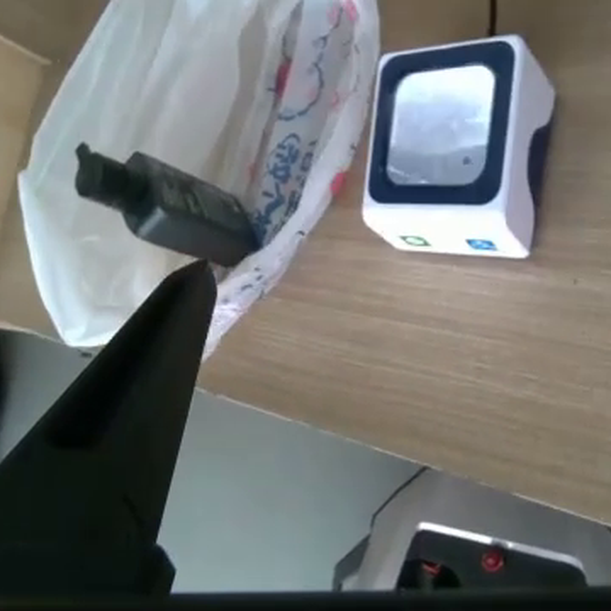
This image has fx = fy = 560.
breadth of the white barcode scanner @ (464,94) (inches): 4.2
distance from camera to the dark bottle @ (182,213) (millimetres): 393
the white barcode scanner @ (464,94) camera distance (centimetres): 31.3
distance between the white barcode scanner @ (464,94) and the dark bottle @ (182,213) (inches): 8.3
